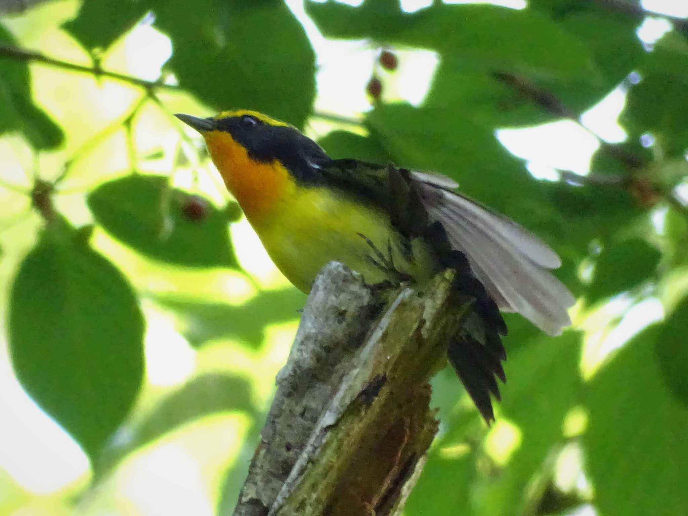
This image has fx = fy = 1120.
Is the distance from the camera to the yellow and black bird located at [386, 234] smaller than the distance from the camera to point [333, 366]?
no
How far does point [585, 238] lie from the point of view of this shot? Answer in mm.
306 millimetres or so.
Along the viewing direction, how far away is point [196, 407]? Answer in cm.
Maybe 41.2 centimetres.
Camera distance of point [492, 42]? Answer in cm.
The depth is 28.1 centimetres.
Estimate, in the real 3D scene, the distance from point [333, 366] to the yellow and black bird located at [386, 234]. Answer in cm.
Estimated: 7.6 centimetres.
